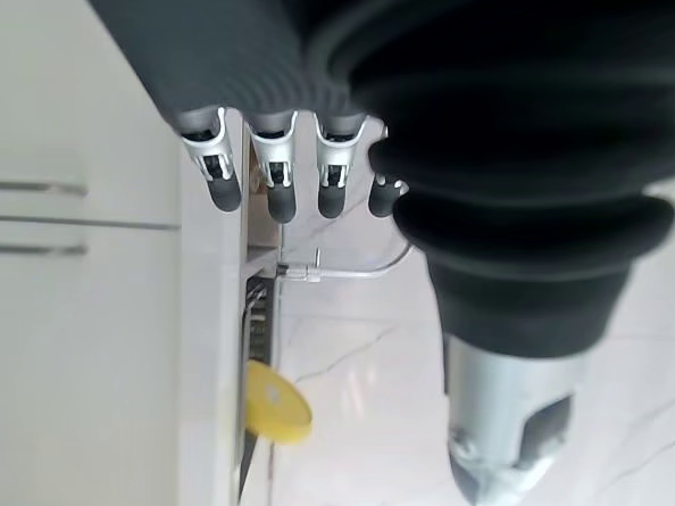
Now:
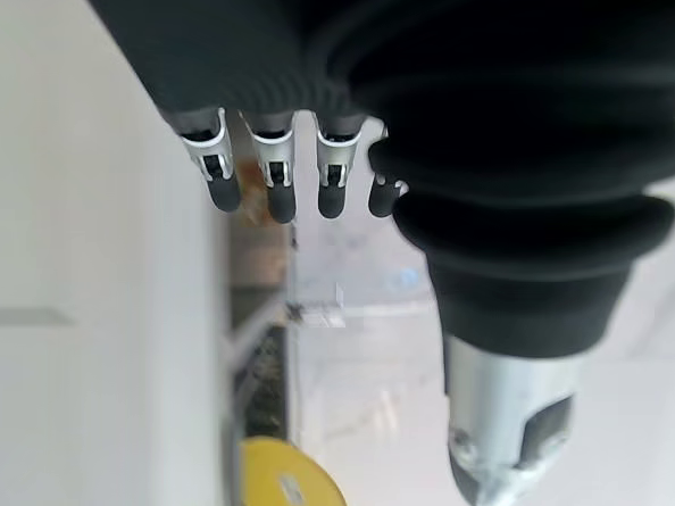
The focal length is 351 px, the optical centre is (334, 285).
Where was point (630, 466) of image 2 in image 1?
hidden
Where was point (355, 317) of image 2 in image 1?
[331, 277]
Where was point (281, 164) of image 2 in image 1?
on the gripper
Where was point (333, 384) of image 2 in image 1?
[310, 336]
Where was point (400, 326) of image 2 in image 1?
[368, 290]
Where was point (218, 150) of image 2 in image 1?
on the gripper
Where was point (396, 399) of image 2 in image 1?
[361, 351]
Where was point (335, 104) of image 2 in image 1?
on the gripper
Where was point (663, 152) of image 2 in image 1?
on the gripper
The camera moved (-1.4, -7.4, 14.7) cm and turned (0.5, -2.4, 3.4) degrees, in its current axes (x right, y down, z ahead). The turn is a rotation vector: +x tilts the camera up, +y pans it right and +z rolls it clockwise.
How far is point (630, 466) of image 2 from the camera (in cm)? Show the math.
Match in image 1: hidden, so can't triangulate
Depth ≈ 77.1 cm
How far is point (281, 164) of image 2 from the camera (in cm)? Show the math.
Match in image 1: it moves with the camera, so can't triangulate
Depth ≈ 13.8 cm
